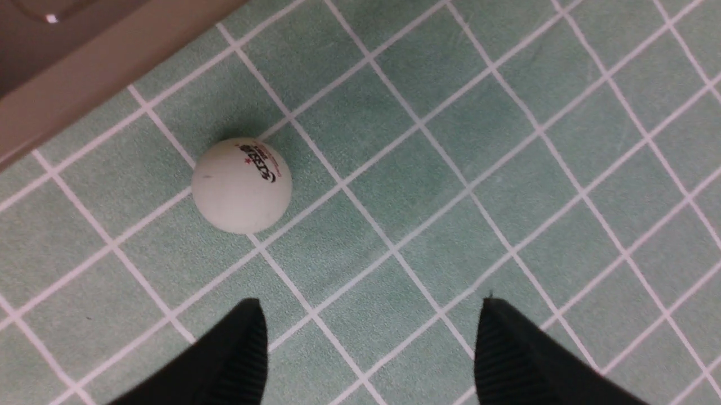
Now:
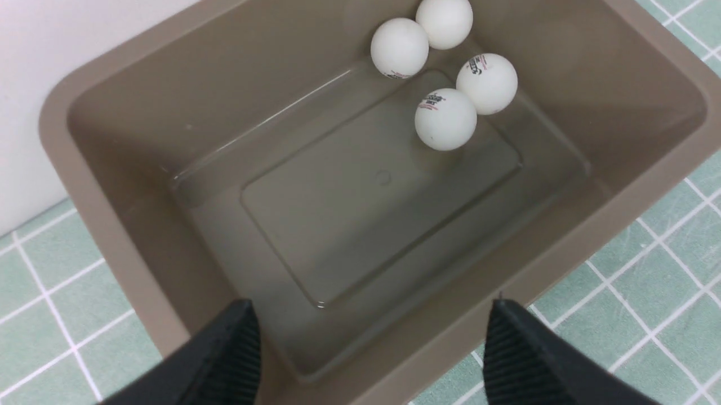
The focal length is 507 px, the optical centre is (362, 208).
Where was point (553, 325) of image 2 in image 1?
[373, 55]
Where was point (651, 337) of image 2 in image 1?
[491, 70]
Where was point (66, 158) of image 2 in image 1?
out of view
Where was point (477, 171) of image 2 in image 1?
out of view
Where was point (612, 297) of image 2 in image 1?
[450, 19]
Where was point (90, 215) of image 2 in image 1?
out of view
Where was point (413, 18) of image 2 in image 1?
out of view
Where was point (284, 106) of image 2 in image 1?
out of view
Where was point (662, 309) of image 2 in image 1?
[509, 35]
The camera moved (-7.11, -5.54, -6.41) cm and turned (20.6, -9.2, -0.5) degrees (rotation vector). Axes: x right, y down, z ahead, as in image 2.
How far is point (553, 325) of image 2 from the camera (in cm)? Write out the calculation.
In image 1: (373, 55)
Lens distortion: small
Without the rotation = (373, 55) rotated by (-20.6, 9.2, 0.5) degrees = (455, 242)
Disparity in x = 455 - 553 = -98 px
Pixels from centre = 455 - 362 = 93 px
Depth = (focal length · move right - pixels from centre · move ahead) / disparity = (507 · (-7.11) - 93 · (-6.41)) / (-98) = (-3604.77 - (-596.13)) / (-98) = -3008.64 / (-98) = 30.7 cm
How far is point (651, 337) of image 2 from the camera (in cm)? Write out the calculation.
In image 1: (491, 70)
Lens distortion: small
Without the rotation = (491, 70) rotated by (-20.6, 9.2, 0.5) degrees = (578, 255)
Disparity in y = 255 - 337 = -82 px
Pixels from centre = 255 - 208 = 47 px
Depth = (focal length · move down - pixels from centre · move ahead) / disparity = (507 · (-5.54) - 47 · (-6.41)) / (-82) = (-2808.78 - (-301.27)) / (-82) = -2507.51 / (-82) = 30.6 cm
